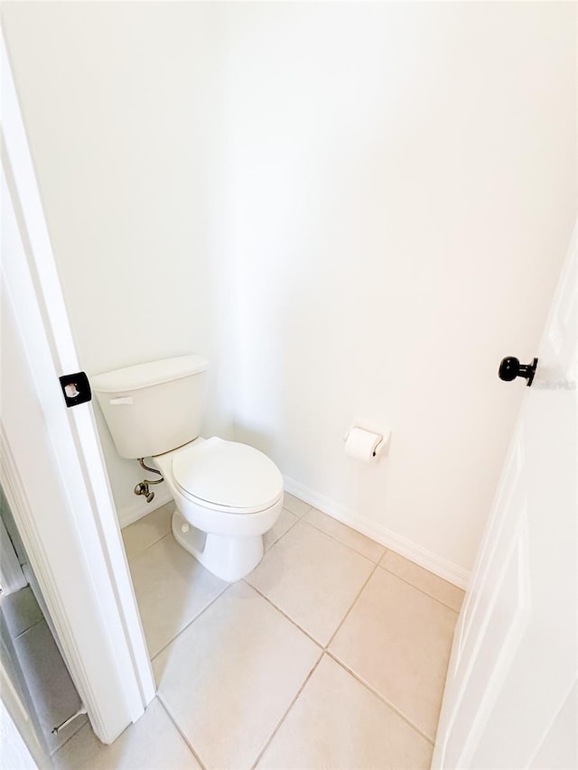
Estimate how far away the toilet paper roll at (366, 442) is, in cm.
129.7
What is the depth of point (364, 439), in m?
1.339
